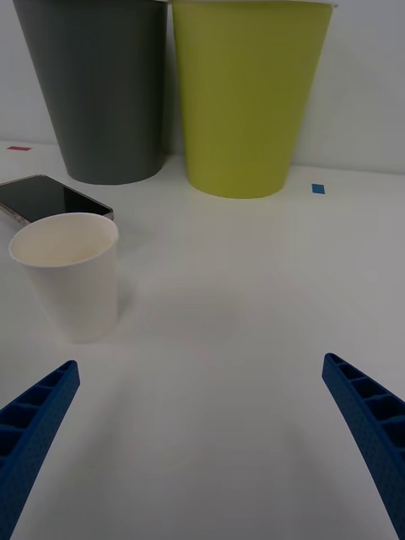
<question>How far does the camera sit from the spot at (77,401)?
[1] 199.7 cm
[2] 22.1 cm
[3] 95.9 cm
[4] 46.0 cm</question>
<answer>[2]</answer>
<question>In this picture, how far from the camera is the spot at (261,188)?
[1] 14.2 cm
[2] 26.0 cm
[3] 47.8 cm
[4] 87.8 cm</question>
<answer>[3]</answer>
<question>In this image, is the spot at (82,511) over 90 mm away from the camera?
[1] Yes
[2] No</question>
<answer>[1]</answer>
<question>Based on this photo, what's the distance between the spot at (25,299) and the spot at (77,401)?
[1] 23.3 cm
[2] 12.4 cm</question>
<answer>[2]</answer>
